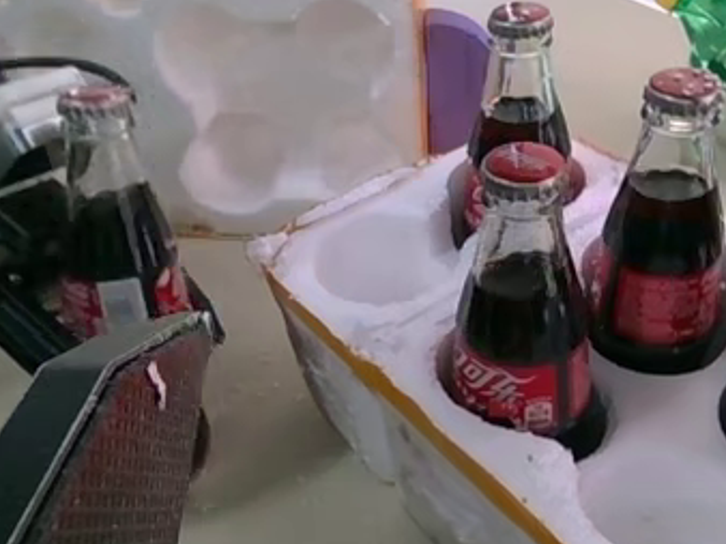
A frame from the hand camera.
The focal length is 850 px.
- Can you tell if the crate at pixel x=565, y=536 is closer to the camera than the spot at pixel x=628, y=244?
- yes
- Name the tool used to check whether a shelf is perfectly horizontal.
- A spirit level
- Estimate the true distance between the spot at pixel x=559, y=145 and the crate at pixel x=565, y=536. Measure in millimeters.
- 198 mm
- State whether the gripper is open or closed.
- Partly open, around a bottle
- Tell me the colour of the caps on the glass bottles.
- The bottle caps are red.
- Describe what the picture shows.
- A robot gripper is at a glass bottle of dark drink on the left, beside a white foam tray holding more bottles like it.
